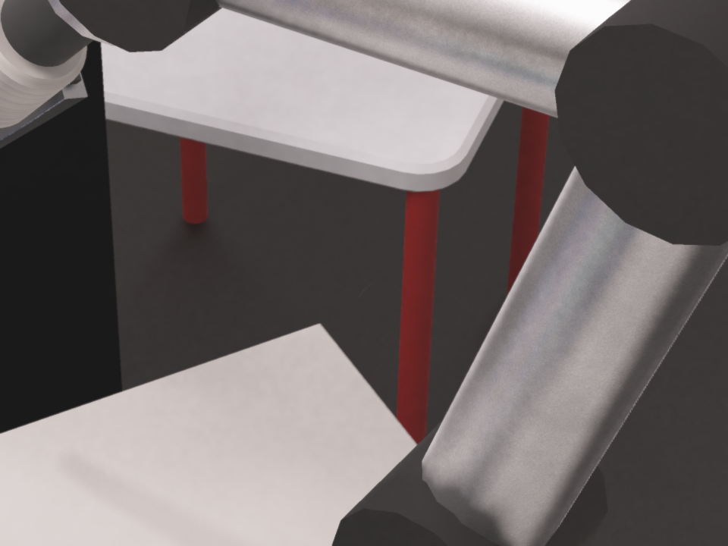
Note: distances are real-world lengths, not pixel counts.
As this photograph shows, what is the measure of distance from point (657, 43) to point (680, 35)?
11 mm

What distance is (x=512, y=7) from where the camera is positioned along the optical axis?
0.884 meters

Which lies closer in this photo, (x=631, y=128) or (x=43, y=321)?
(x=631, y=128)

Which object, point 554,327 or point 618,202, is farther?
point 554,327

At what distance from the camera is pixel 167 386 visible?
1368mm

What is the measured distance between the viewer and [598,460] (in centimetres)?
103.2

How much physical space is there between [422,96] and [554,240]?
107.4cm

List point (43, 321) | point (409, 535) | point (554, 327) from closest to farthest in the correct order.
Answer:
1. point (554, 327)
2. point (409, 535)
3. point (43, 321)

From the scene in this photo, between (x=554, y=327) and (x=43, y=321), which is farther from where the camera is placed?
(x=43, y=321)

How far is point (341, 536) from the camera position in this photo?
1.089 meters

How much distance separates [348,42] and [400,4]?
0.044m

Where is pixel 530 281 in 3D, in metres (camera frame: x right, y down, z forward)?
(0.069, 0.004, 0.956)

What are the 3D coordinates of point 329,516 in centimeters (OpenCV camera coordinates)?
(-1.9, 13.5, 129.1)

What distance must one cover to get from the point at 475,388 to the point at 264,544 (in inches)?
11.70

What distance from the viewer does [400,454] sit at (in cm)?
132.9

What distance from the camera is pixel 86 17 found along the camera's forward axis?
3.360 ft

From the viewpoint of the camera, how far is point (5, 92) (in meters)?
1.120

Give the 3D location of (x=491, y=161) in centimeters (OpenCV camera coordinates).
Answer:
(14.7, -12.9, 268.7)

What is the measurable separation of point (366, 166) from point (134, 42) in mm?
928

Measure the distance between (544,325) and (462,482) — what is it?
0.383 ft

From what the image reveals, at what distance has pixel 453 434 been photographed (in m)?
1.037

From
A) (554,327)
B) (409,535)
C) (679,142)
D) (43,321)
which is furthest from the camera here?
(43,321)

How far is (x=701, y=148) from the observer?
2.721ft
